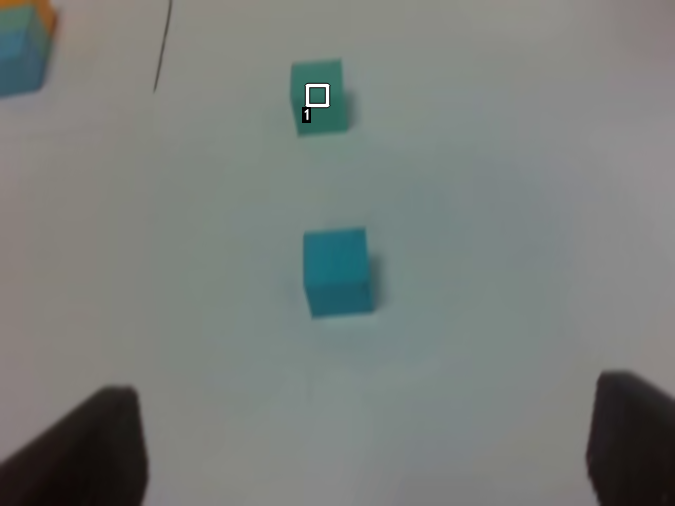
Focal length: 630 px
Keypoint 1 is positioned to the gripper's left.
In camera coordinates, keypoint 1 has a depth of 481 millimetres.
